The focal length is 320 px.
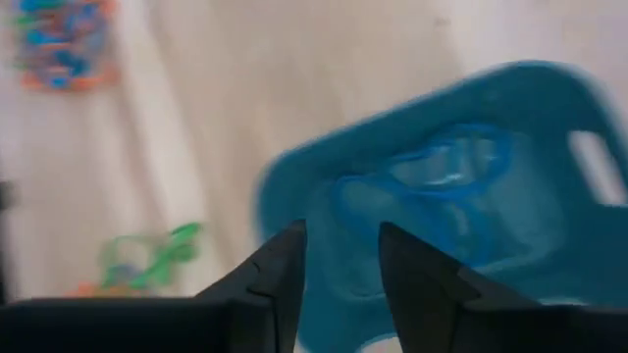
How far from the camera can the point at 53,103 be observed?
0.956ft

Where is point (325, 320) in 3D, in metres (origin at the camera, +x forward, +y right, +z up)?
(0.167, 0.005, -0.075)

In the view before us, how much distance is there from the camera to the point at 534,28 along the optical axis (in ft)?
0.587

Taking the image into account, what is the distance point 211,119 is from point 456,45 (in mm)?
175

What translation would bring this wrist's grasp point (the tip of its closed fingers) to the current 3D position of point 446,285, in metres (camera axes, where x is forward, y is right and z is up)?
(-0.045, 0.016, -0.003)

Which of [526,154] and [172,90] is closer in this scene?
[526,154]

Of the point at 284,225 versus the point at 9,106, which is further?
the point at 9,106

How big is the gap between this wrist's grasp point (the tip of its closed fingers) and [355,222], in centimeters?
9.1

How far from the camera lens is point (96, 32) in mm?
281

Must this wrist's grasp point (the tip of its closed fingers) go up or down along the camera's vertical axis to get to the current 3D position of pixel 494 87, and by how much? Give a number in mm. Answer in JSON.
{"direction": "up", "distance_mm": 58}

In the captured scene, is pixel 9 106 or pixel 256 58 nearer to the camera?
pixel 256 58

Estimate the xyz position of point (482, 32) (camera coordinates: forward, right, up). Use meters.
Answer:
(0.187, 0.099, 0.086)

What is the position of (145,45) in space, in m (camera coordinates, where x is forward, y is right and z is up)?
(0.263, -0.141, 0.111)

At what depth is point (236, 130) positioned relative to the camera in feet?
0.761

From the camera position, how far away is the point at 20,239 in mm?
292

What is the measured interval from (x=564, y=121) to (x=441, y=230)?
0.264 feet

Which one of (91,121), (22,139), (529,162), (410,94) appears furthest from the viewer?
(22,139)

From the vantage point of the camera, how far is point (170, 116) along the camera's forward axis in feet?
0.823

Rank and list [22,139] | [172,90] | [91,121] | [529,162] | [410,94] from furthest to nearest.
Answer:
[22,139]
[91,121]
[172,90]
[410,94]
[529,162]

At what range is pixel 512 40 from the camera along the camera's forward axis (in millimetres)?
182

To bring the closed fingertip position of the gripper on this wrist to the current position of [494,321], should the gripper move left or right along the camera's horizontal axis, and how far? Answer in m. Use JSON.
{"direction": "right", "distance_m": 0.018}

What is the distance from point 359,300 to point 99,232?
22.2cm

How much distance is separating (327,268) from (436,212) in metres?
0.074

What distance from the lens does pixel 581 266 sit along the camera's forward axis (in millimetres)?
141

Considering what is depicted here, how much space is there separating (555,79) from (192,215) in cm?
23.0

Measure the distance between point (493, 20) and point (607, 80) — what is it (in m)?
0.068

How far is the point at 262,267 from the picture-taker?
0.229 feet
